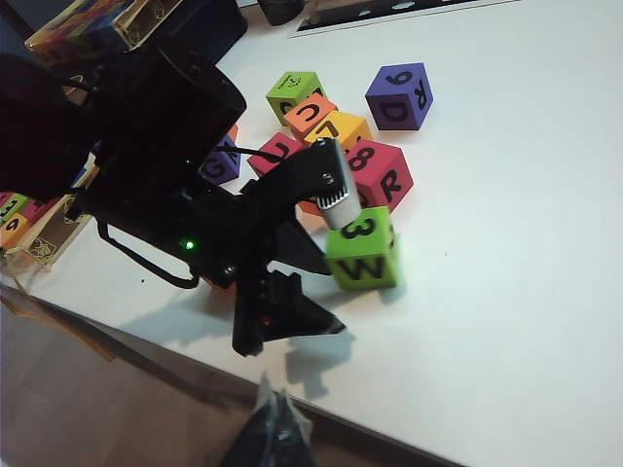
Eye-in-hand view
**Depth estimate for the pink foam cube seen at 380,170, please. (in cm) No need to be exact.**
The depth is 40 centimeters.

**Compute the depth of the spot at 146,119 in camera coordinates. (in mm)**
About 233 millimeters.

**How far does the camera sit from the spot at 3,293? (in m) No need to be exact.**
Depth: 0.81 meters.

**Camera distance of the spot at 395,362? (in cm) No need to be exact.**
It's 34 centimeters away.

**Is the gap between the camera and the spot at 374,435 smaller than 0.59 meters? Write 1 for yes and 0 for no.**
1

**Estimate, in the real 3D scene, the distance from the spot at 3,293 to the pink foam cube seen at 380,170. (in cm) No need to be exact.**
I'd say 77 centimeters.

